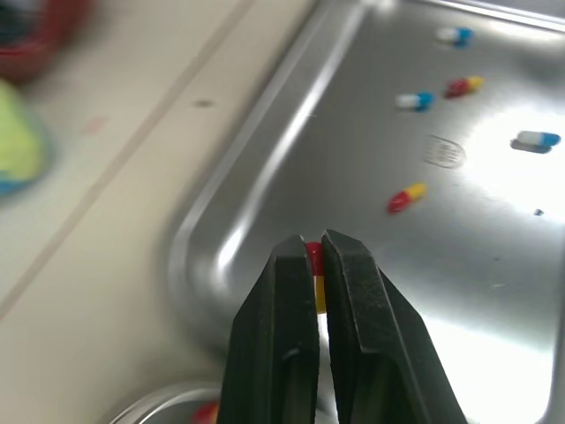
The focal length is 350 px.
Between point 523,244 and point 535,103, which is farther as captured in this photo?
point 535,103

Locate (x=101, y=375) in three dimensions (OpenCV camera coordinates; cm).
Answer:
(-8.1, 7.2, 15.2)

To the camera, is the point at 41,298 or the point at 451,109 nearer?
the point at 41,298

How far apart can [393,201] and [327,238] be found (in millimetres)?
102

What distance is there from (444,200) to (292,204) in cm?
8.1

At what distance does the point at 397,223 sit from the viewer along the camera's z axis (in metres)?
0.180

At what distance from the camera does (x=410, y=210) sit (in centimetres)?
18.3

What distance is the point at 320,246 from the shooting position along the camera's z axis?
98 millimetres

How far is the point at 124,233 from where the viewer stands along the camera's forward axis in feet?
0.610

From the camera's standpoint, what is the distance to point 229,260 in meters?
0.176

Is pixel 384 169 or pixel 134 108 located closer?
pixel 384 169

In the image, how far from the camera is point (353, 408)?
6.2 cm

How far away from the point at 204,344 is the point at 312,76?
0.569 ft

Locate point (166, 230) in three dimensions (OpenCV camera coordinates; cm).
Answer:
(-6.2, 0.9, 18.3)

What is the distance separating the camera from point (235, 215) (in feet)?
0.607

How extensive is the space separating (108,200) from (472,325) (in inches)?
7.83

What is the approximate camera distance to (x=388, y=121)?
0.209m

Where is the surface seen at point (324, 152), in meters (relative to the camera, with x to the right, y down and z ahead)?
(0.023, -0.036, 0.202)

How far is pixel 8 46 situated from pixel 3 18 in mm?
23

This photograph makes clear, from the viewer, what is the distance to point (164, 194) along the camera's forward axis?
7.64 inches

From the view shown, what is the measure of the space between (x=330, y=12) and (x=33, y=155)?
207mm
